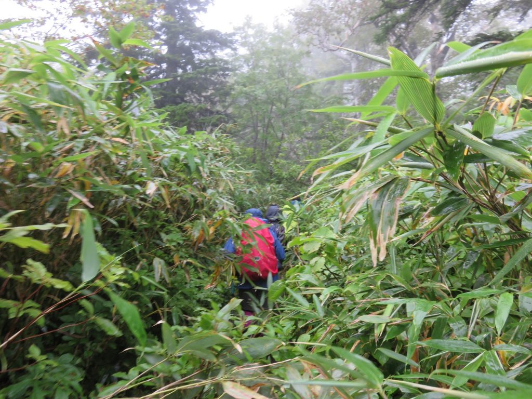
How far is the hiker at 258,261 from me, looking through this camera? Give it in metres. Digits only.
3.74

